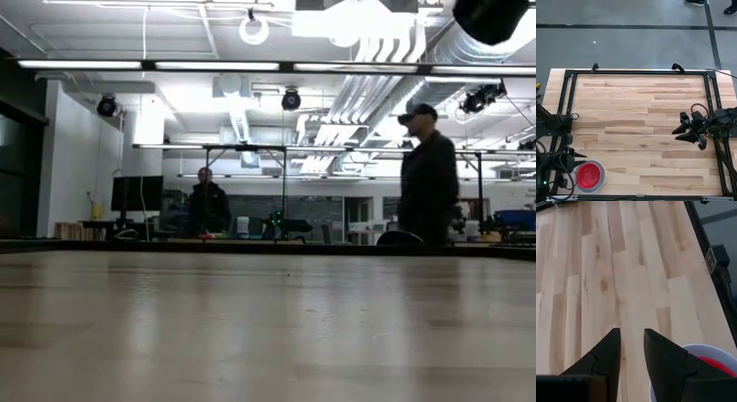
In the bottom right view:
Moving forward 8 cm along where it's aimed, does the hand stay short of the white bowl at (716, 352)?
Yes.
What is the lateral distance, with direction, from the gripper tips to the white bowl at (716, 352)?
16.0 cm right.
